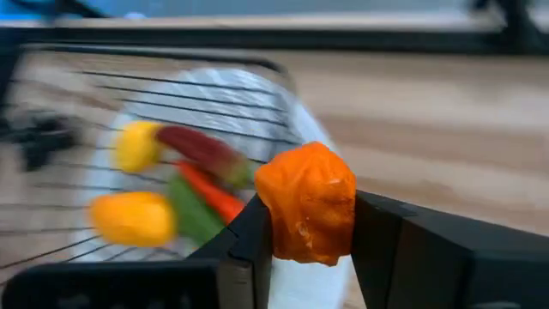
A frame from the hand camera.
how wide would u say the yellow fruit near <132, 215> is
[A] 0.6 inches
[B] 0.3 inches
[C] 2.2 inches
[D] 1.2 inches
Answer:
C
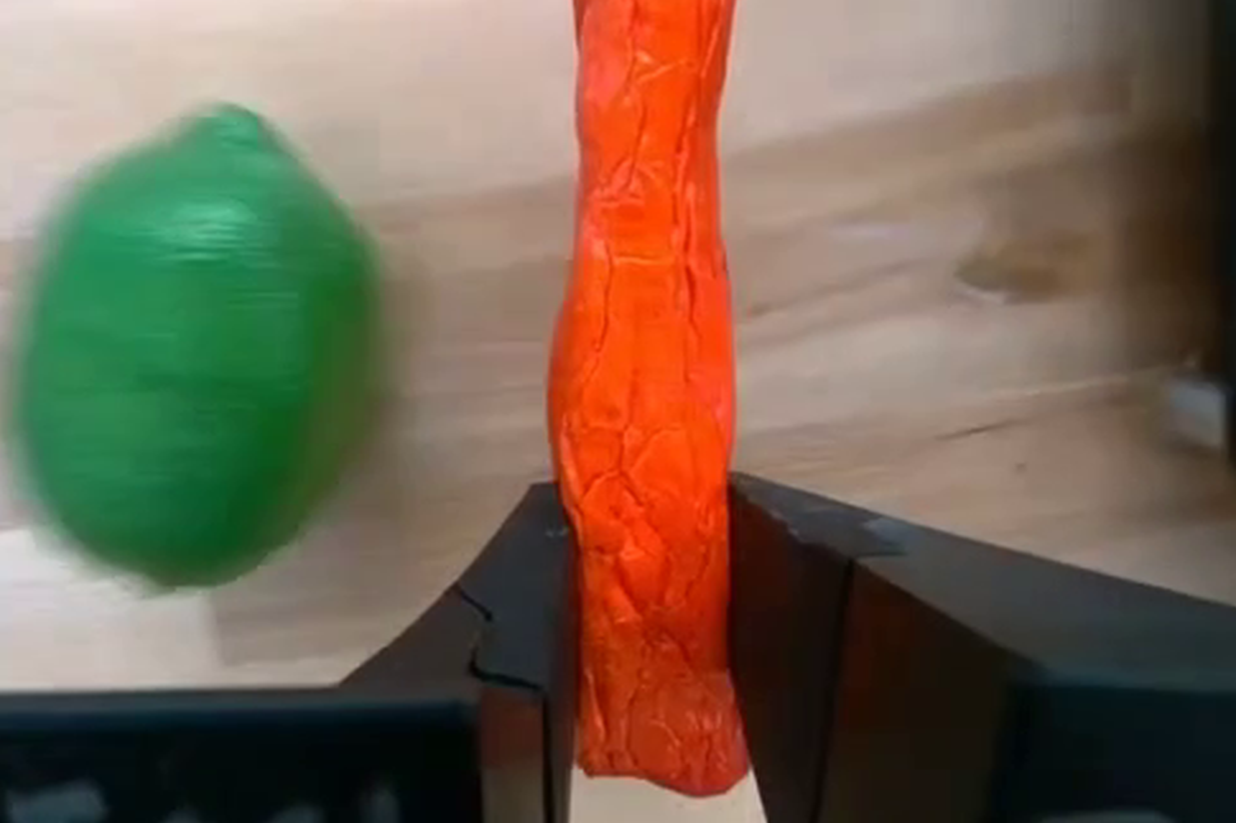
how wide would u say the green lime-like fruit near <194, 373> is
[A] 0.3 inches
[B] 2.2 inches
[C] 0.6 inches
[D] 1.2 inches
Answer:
B
